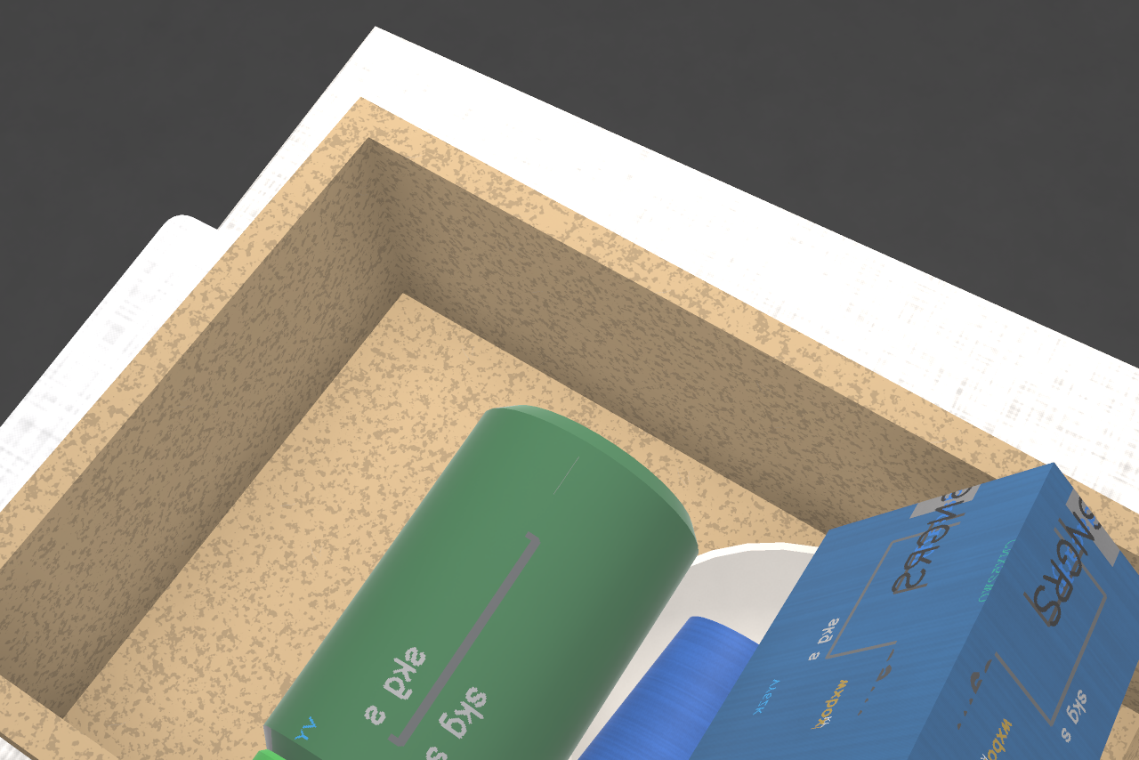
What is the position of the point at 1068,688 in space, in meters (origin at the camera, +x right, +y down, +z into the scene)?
(0.143, 0.089, 0.458)

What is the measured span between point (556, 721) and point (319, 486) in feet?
0.728

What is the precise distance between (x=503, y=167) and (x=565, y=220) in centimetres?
16.4

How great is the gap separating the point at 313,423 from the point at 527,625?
0.236 meters

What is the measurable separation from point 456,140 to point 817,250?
17.6cm

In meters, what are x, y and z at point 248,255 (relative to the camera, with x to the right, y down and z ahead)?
(-0.117, -0.045, 0.581)

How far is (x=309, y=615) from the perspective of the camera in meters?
0.640

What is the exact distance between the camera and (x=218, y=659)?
633 millimetres

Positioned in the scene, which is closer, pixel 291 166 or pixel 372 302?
pixel 372 302

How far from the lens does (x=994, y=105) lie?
6.158 ft

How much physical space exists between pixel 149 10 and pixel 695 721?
165.5 centimetres

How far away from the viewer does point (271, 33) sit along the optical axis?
1.946 m

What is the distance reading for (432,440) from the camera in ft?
2.213

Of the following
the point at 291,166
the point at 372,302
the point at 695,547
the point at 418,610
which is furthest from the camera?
the point at 291,166

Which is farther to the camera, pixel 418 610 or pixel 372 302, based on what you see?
pixel 372 302

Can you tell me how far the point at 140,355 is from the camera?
56.3cm

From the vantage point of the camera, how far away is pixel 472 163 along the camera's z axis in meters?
0.597

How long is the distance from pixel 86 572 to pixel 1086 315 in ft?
4.558

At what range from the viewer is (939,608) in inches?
18.15

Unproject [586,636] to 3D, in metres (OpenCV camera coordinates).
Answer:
(0.005, 0.077, 0.480)

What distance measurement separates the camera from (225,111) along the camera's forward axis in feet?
6.214

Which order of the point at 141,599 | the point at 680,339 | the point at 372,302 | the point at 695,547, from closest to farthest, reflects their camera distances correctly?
the point at 695,547
the point at 680,339
the point at 141,599
the point at 372,302
